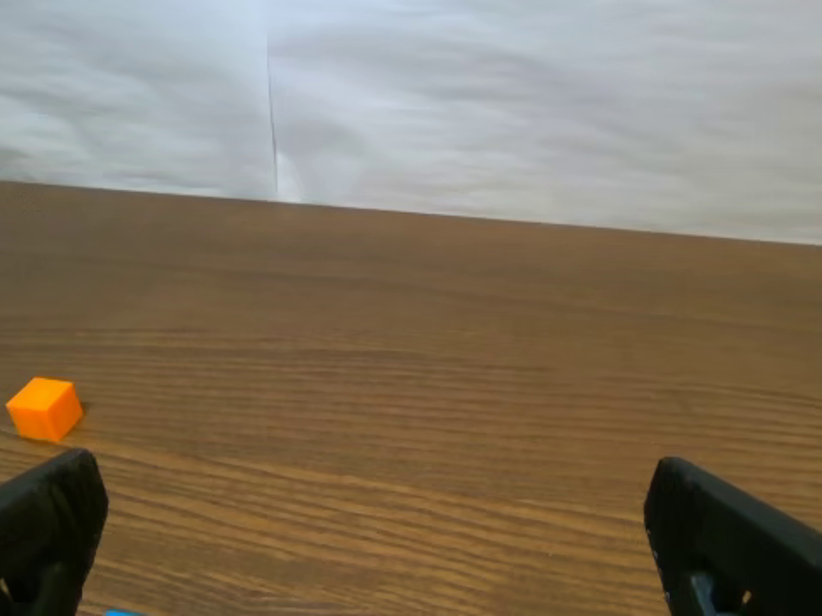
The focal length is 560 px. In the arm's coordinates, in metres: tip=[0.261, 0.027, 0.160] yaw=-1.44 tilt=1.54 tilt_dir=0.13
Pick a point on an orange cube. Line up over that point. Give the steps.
Orange cube: pixel (43, 408)
Where the gripper would land: below the image
Gap right in the image ≈ -0.198 m
Gap up in the image ≈ 0.181 m
Image right, in the arm's axes = (cos(yaw), sin(yaw)) = (cos(-1.44), sin(-1.44)) = (0.130, -0.991)
Image up, in the arm's axes = (-sin(yaw), cos(yaw)) = (0.991, 0.130)
Move = gap right × image right + gap up × image up = -0.198 × (0.130, -0.991) + 0.181 × (0.991, 0.130) = (0.154, 0.220) m
New position = tip + move = (0.261, 0.027) + (0.154, 0.220) = (0.415, 0.247) m
Length of the move = √(0.154² + 0.220²) = 0.269 m
Lined up before moving (within 0.02 m)? 0.269 ≥ 0.02, so no
